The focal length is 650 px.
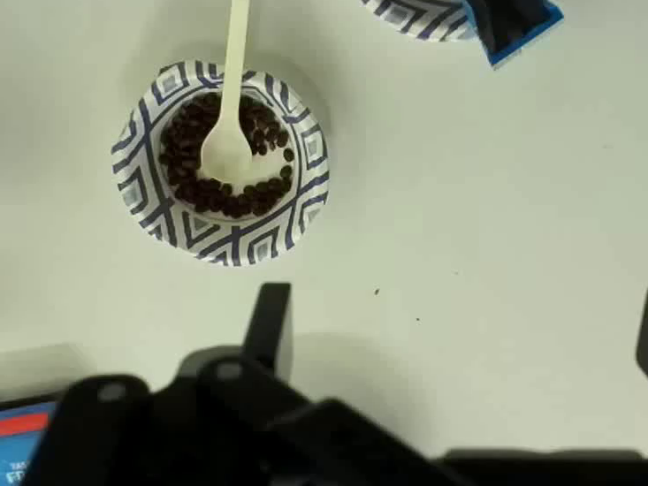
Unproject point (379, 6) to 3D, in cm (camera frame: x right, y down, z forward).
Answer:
(3.4, -14.6, 39.9)

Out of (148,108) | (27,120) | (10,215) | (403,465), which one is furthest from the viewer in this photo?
(10,215)

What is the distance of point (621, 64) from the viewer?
0.438 meters

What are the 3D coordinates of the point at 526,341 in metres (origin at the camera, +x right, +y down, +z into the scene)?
(0.172, 0.084, 0.548)

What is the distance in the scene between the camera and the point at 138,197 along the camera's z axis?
0.466 meters

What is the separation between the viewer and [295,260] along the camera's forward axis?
0.520 m

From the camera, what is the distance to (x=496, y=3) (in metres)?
0.381

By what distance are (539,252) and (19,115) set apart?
40.5cm

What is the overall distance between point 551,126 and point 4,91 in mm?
390

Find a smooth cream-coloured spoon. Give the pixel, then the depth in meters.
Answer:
(231, 99), 0.432 meters

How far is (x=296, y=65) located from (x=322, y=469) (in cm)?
39.6

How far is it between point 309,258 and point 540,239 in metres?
0.182

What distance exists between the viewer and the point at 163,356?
22.42 inches

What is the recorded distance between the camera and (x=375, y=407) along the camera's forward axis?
587 mm

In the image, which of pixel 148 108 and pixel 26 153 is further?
pixel 26 153

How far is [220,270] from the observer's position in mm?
527

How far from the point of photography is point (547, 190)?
483 millimetres

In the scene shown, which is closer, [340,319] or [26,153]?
[26,153]
